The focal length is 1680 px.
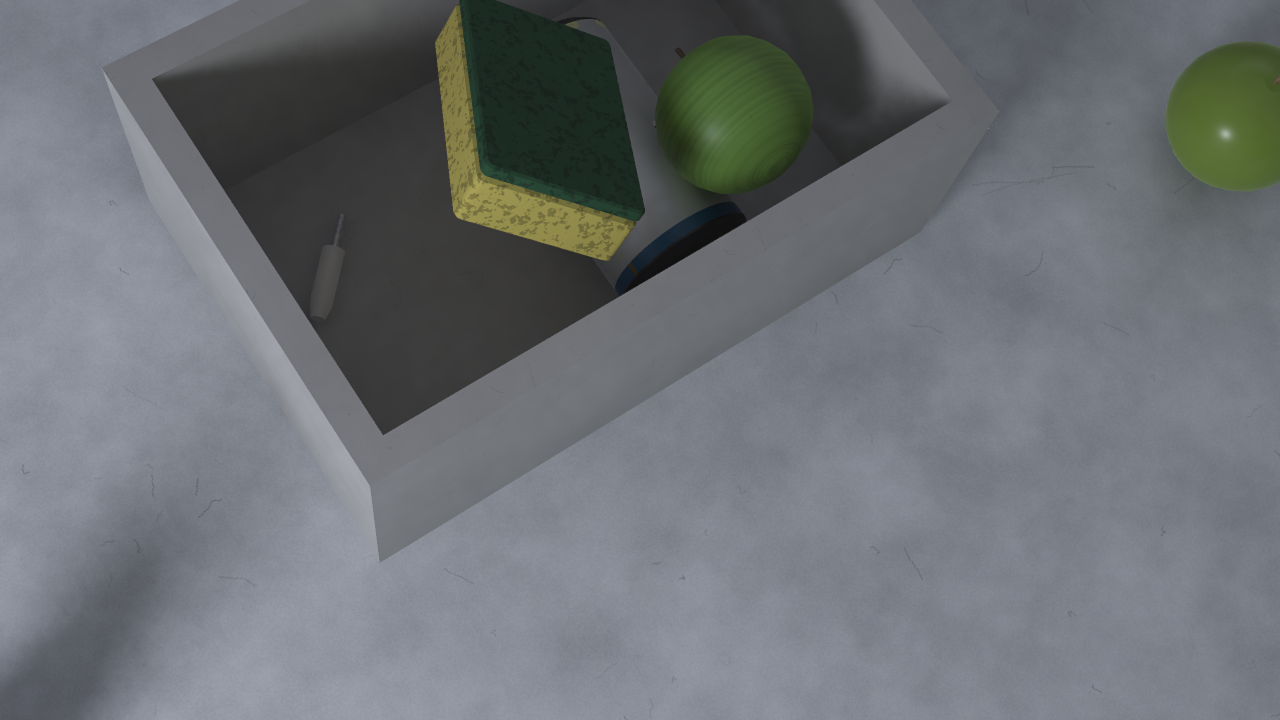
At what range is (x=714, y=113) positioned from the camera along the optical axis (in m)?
0.680

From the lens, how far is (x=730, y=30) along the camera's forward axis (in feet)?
2.724

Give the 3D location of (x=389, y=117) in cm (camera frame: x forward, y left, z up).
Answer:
(79.2, 11.8, 11.4)

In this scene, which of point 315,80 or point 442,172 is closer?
point 315,80

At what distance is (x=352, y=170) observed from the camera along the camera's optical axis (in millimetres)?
781

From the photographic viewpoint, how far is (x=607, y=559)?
734mm

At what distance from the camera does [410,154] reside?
78.7 cm

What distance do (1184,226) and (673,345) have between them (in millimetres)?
287

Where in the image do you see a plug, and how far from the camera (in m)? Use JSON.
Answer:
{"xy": [327, 274], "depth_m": 0.751}

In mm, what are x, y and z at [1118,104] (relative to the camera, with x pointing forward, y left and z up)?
(845, -240, 128)

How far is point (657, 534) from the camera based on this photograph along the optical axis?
74.0 centimetres

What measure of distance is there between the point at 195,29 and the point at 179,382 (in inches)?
6.33

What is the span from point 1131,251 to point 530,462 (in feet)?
1.031

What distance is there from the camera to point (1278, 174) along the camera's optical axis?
795 millimetres

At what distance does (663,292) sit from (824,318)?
156mm

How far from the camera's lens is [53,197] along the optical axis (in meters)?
0.762

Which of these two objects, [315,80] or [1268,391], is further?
[1268,391]

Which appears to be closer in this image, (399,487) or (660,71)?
(399,487)
